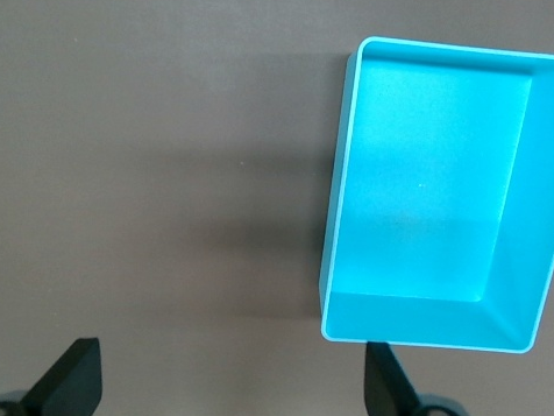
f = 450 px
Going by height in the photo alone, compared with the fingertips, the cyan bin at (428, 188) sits higher.
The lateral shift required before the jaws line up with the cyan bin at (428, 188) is 21 centimetres to the right.
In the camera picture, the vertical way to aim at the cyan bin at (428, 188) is up.
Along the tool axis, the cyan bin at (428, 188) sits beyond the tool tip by 39 centimetres.
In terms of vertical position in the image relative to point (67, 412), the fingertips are further up.
